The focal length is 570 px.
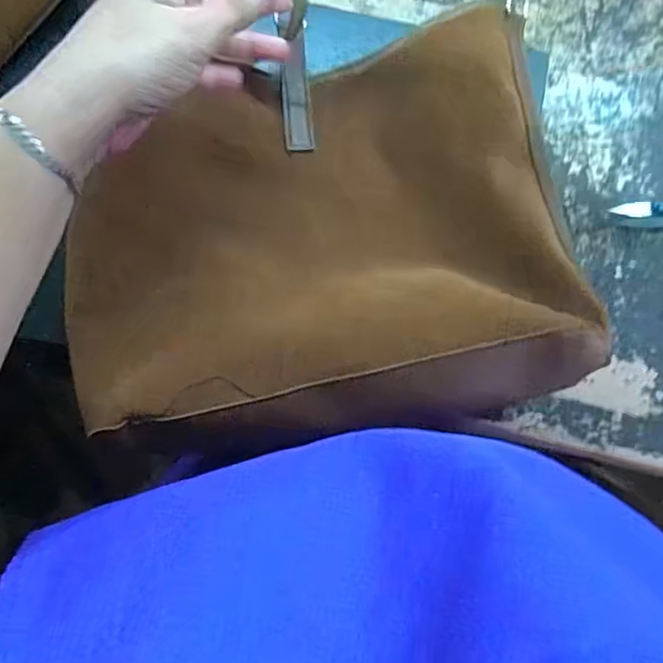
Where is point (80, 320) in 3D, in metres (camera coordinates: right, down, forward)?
(-0.148, -0.007, 0.340)

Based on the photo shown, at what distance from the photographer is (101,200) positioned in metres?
0.364

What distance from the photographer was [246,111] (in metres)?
0.389

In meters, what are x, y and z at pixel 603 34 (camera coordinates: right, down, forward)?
(0.239, -0.262, 0.491)

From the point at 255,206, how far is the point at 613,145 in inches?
12.54

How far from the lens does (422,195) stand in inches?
15.43

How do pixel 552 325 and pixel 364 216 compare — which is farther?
pixel 364 216

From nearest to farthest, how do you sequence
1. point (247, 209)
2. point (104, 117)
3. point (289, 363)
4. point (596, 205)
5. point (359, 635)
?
point (359, 635) → point (104, 117) → point (289, 363) → point (247, 209) → point (596, 205)

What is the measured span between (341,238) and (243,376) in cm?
11.7

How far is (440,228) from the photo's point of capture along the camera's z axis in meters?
0.385

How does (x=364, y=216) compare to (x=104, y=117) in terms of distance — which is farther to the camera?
(x=364, y=216)

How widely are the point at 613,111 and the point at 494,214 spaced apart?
0.201 meters

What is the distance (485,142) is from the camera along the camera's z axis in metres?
0.402

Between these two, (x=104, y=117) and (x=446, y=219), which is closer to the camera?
(x=104, y=117)

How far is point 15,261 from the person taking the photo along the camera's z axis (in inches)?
9.69

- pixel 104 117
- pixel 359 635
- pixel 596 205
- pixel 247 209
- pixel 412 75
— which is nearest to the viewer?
pixel 359 635

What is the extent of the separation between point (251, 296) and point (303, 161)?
10.8cm

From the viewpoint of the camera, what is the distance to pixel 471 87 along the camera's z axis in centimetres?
41.1

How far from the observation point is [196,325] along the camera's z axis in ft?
1.105

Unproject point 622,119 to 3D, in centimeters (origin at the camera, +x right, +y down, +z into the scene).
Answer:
(25.1, -18.4, 48.5)

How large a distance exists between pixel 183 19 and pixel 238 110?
14.0cm

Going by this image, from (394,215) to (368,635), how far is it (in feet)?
0.899

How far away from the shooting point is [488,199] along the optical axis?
388 mm
